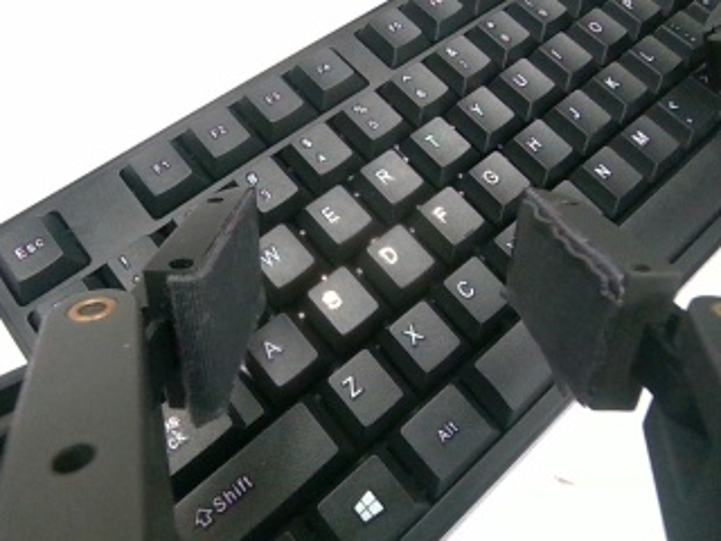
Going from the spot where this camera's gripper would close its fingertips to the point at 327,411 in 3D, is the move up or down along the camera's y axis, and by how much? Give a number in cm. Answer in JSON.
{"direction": "down", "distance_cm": 3.7}

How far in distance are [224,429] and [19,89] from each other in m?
0.141

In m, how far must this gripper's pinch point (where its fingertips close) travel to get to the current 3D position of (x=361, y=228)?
0.021

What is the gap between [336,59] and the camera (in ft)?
0.487

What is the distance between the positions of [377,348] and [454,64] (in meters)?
0.091

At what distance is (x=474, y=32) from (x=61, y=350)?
15.0cm

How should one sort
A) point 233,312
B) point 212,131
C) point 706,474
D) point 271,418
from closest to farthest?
point 706,474
point 233,312
point 271,418
point 212,131

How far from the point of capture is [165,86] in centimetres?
16.8

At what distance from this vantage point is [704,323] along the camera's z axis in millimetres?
64

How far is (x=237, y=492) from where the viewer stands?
0.102m

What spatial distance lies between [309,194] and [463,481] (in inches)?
3.20

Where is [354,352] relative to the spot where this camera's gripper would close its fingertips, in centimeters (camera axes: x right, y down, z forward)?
(-0.5, 2.5, 1.2)

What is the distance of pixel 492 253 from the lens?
12.9 centimetres

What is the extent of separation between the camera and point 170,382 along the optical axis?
0.244 feet

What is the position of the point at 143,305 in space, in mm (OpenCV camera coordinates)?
(-34, 5, 76)

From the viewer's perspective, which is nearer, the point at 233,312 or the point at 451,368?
the point at 233,312

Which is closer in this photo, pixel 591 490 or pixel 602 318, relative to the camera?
pixel 602 318

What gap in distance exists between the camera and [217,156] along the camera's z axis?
0.432 ft

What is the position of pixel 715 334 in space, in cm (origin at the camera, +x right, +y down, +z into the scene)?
(4.5, 0.8, 6.2)

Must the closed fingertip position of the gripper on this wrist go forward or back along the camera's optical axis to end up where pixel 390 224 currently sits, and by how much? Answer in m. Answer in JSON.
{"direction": "forward", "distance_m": 0.024}

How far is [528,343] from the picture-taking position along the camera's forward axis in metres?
0.121

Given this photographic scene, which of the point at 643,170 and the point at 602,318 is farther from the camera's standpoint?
the point at 643,170

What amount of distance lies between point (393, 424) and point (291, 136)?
3.28 inches

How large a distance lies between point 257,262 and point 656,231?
0.357 feet

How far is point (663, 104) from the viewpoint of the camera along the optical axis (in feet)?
0.498

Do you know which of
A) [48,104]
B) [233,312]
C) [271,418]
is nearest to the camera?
[233,312]

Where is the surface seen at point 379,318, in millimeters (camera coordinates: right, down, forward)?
(5, 12, 121)
